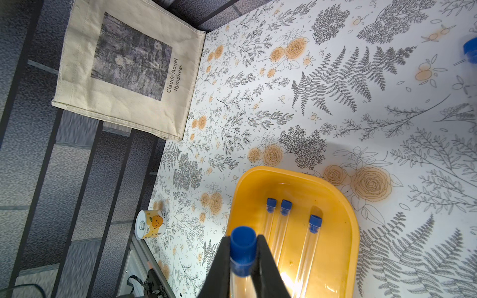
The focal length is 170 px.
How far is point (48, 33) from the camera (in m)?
0.444
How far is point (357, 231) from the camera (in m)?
0.153
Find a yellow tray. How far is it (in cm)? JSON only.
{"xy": [315, 198], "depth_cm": 24.0}
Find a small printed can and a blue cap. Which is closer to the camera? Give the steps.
Small printed can: at (151, 219), depth ≈ 48.1 cm
Blue cap: at (242, 236), depth ≈ 8.6 cm
Depths: 8.6 < 48.1
Closer to the camera: blue cap
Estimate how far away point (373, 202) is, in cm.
20.1
